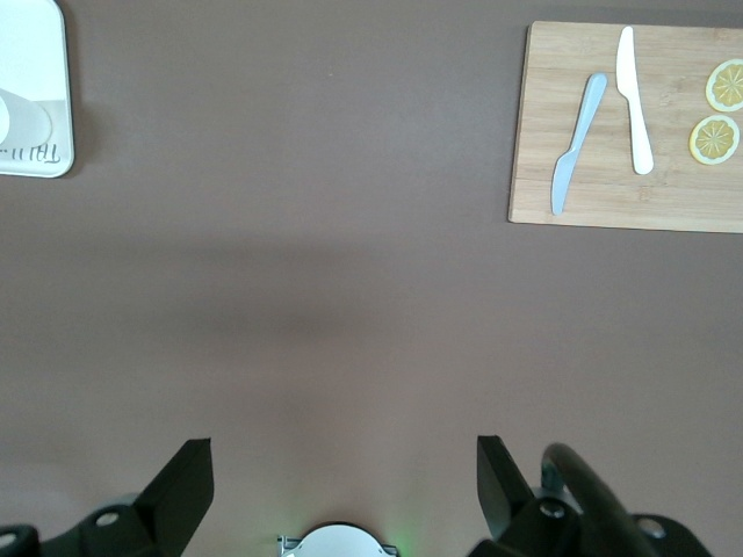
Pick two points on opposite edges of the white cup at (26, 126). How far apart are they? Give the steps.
Actual size ≈ 5.8 cm
Endpoints: (26, 99), (26, 146)
Size in the image = 146 − 99 = 47 px
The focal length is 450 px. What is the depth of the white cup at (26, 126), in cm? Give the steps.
Depth = focal length × actual size ÷ size in the image = 450 × 5.8 ÷ 47 = 55.5 cm
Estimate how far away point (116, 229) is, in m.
0.601
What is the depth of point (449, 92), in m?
0.558
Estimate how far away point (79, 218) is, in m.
0.599
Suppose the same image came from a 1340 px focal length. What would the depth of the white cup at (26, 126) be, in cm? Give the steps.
Depth = focal length × actual size ÷ size in the image = 1340 × 5.8 ÷ 47 = 165.4 cm
